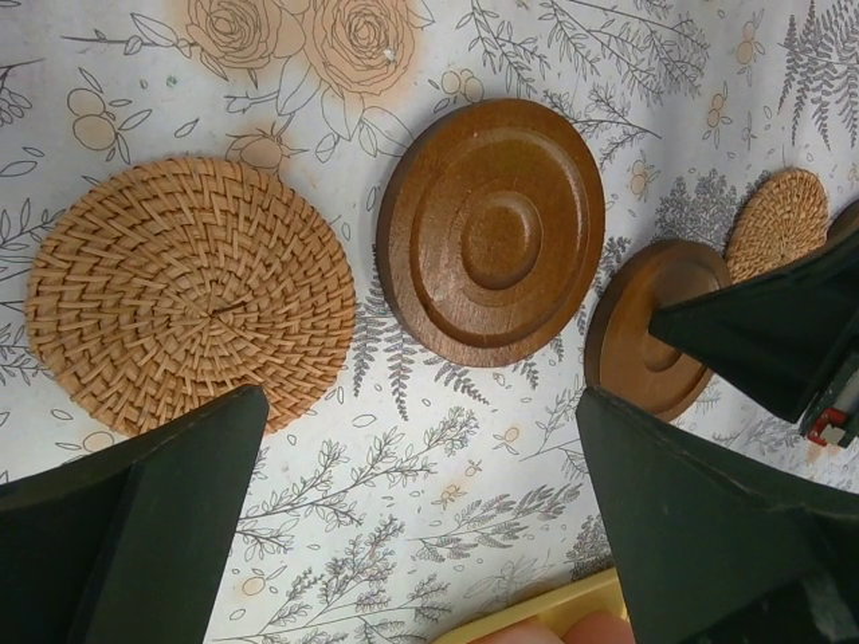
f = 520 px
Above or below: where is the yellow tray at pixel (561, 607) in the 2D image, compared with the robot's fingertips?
below

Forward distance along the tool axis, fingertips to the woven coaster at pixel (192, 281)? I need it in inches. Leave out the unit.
1.4

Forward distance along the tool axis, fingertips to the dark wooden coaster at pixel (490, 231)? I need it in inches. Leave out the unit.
3.5

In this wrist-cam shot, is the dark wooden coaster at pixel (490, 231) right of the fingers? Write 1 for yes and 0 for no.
1

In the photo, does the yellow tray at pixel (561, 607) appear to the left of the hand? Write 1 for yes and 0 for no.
0

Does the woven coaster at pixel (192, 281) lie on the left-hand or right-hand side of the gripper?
left

